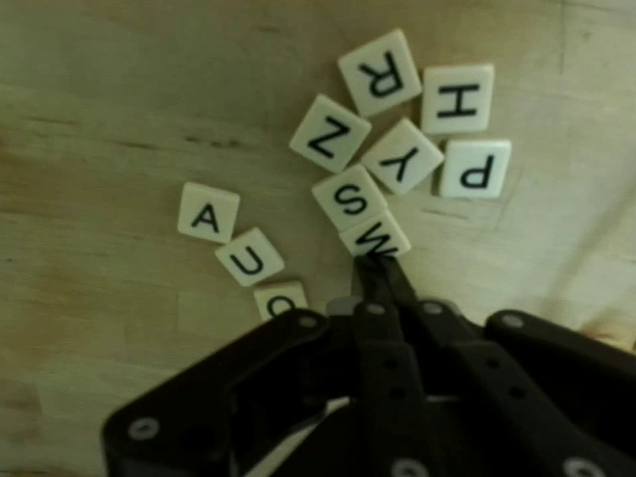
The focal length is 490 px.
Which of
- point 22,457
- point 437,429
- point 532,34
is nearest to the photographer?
point 437,429

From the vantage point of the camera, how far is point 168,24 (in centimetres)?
13.4

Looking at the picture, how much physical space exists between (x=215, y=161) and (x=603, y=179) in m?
0.123

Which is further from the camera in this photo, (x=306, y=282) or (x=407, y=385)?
(x=306, y=282)

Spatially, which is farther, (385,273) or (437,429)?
(385,273)

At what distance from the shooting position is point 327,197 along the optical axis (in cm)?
15.9

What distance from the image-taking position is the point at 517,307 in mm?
190

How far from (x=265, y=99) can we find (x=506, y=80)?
69 mm

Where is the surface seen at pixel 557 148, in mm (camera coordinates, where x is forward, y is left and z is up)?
(154, -73, 27)

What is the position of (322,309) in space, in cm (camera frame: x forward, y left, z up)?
(19.1, -0.2, -2.8)

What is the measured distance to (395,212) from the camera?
0.167 m

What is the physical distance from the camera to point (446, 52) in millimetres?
138

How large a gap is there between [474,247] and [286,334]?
0.089 meters

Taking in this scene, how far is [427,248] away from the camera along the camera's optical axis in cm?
17.5

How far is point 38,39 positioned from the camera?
0.135 meters

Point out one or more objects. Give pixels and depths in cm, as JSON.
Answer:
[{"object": "tile", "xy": [208, 212], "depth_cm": 16.2}]

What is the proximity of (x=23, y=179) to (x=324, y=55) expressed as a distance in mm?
109

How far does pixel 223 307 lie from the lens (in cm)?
19.0
